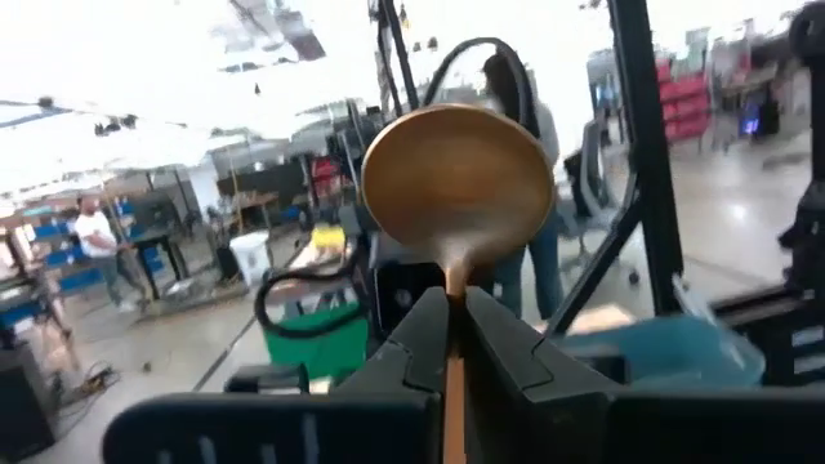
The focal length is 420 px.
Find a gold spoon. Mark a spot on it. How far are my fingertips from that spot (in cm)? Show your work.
Where the fingertips would meet: pixel (454, 308), depth ≈ 11.0 cm
Gold spoon: pixel (458, 182), depth ≈ 10.0 cm
Forward = object depth - fingertip depth = 10.0 - 11.0 = -1.0 cm
Right of the fingertips ≈ 0.0 cm
Down from the fingertips ≈ -3.2 cm
Total distance = √(forward² + right² + down²) = √((-1.0)² + 0.0² + (-3.2)²) = 3.4 cm
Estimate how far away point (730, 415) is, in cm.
3.5
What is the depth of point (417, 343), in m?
0.073
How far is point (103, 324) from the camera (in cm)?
480.7
